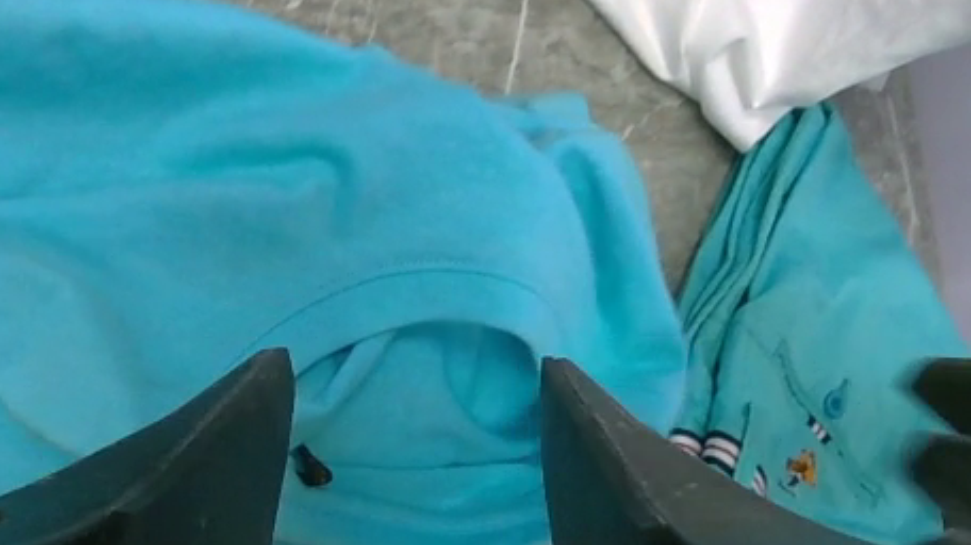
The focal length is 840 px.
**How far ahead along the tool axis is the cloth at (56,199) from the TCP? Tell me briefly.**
8.0 centimetres or so.

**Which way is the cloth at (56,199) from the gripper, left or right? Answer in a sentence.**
That's left.

